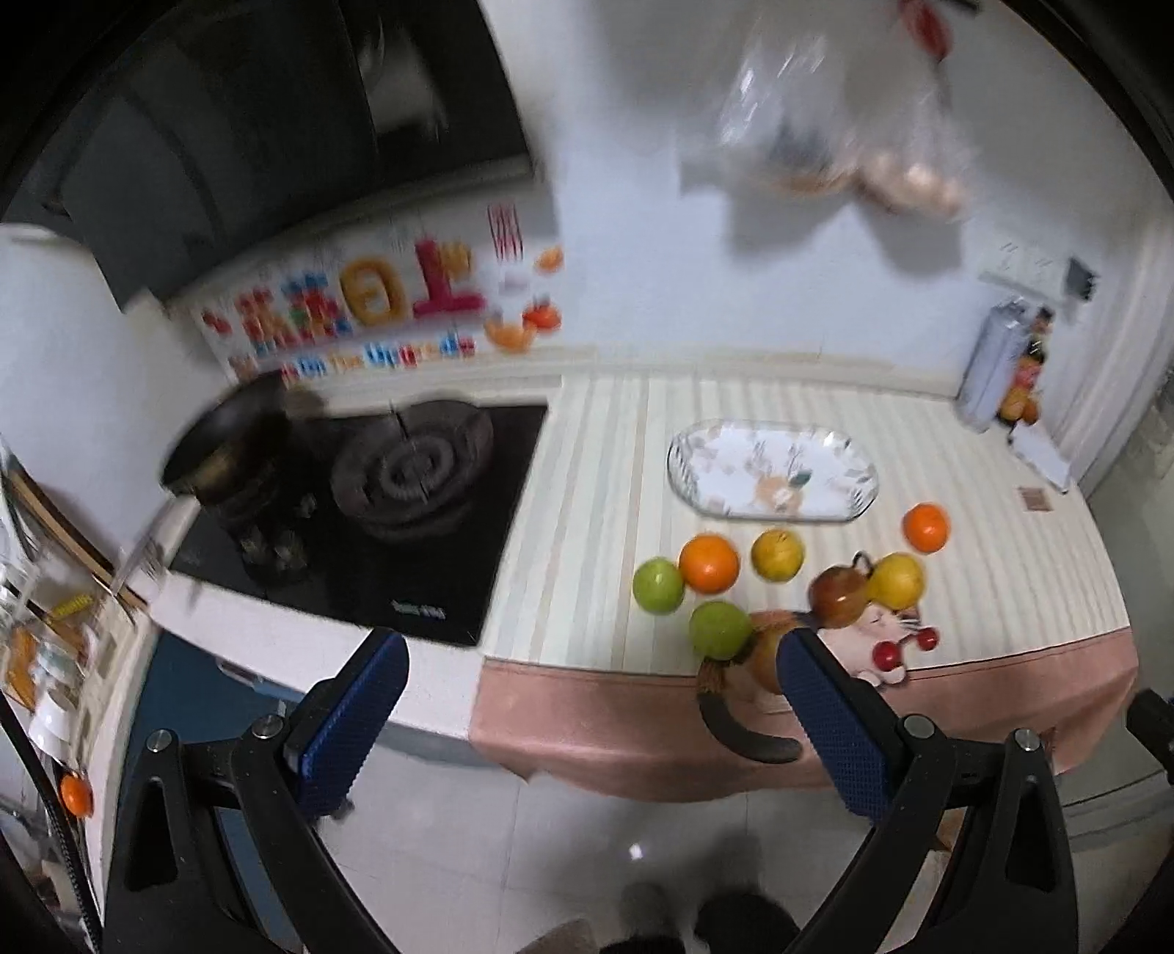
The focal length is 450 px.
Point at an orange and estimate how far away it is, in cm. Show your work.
Pixel: (711, 564)
Endpoints: (687, 542), (731, 586)
Apparent span = √((731 - 687)² + (586 - 542)²) = 62 px
Physical span ≈ 6.4 cm
Depth = focal length × physical span / apparent span = 450 × 6.4 / 62 = 46.5 cm
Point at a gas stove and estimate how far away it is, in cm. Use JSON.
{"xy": [381, 518], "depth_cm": 53.7}
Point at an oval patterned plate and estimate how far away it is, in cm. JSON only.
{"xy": [727, 468], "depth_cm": 56.0}
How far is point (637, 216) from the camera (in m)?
0.52
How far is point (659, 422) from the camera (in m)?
0.64
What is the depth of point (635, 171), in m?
0.47
